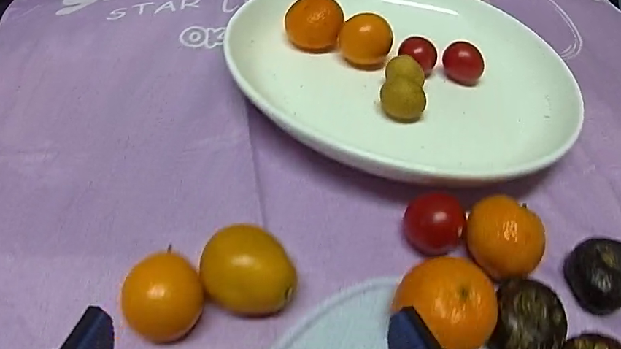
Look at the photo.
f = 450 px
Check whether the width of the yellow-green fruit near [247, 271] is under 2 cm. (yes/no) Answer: no
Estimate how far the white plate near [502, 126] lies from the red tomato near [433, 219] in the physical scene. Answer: I get 12.0 cm.
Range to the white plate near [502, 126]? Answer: 26.1 cm or so.
